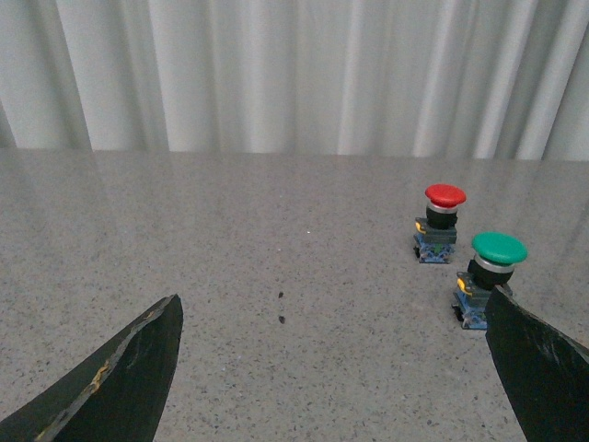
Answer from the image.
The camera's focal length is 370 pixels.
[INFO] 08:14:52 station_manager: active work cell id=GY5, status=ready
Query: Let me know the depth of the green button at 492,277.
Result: 10.8 inches
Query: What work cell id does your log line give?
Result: The work cell id is GY5.
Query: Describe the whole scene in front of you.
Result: A speckled grey-brown surface stretches out in front of me, with a pale, pleated curtain behind it. Two push buttons with dark bodies stand on the right side, a red-topped one farther back and a green-topped one nearer. Two dark gripper fingers reach in from the lower left and lower right.
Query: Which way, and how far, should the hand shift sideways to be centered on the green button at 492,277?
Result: 5.6 inches right
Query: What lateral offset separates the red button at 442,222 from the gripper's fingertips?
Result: 5.4 inches right
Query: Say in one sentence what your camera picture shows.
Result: It shows a red and a green push button standing on a speckled surface, with dark gripper fingers at the lower edges and a pale curtain behind.
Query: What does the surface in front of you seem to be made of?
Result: It looks like speckled stone or a laminate made to resemble it.
